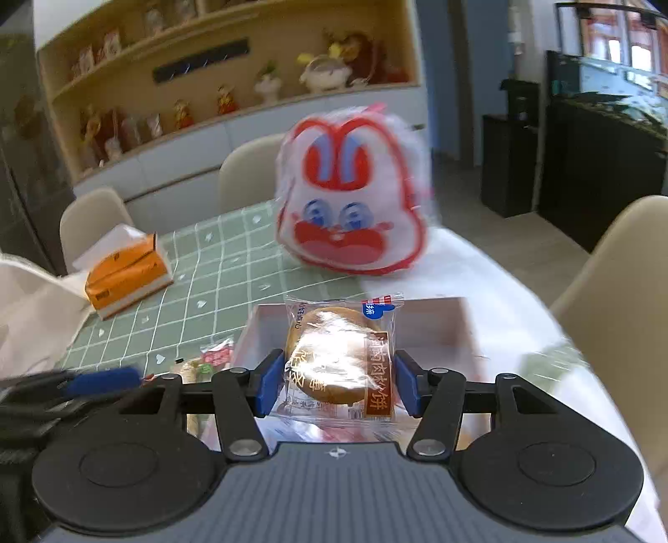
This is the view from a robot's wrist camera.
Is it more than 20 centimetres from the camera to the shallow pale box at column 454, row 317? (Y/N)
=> Y
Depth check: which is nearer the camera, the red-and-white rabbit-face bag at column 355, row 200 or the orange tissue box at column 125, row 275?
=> the red-and-white rabbit-face bag
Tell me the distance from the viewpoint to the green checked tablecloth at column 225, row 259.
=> 50.6 centimetres
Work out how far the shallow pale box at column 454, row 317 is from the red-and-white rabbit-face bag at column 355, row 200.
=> 17.1 centimetres
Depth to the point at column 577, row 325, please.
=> 49.8 centimetres
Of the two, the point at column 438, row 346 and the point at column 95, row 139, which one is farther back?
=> the point at column 95, row 139
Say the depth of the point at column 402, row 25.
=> 98.1 centimetres
